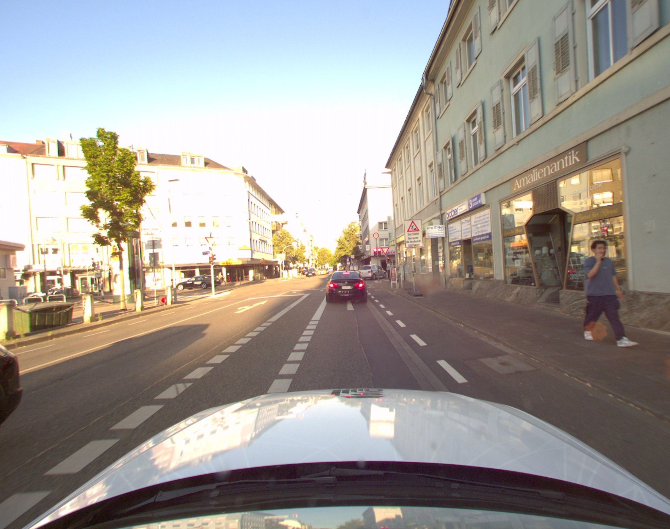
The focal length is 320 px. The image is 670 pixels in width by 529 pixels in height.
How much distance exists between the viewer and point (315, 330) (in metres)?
8.11

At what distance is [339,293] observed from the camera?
13551 mm

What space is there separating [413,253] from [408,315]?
15315mm

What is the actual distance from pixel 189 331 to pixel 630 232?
1007cm

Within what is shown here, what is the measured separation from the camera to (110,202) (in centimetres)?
1497

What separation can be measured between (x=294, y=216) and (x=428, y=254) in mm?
12104

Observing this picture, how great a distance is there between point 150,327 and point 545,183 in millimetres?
12301

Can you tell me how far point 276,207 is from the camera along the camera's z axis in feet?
243

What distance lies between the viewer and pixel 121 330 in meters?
10.5

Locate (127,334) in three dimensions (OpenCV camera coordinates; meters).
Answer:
(-5.68, 1.93, 9.11)

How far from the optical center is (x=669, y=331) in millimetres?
4887

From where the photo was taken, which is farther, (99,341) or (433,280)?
(433,280)

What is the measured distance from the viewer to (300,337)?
282 inches

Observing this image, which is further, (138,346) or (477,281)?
(477,281)

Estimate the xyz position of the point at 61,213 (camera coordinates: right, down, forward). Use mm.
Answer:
(-32839, -6004, 40518)

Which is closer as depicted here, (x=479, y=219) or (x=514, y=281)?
(x=514, y=281)

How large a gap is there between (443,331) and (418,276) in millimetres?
15682

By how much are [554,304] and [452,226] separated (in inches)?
305

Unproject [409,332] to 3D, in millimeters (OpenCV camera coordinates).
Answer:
(1766, 1548, 7248)

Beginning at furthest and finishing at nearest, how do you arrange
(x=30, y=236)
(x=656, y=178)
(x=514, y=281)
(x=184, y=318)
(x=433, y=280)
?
(x=30, y=236)
(x=433, y=280)
(x=184, y=318)
(x=514, y=281)
(x=656, y=178)

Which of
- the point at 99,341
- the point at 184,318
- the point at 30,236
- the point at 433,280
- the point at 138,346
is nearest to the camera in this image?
the point at 138,346

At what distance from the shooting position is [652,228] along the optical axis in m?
5.18

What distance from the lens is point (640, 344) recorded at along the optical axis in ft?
15.0
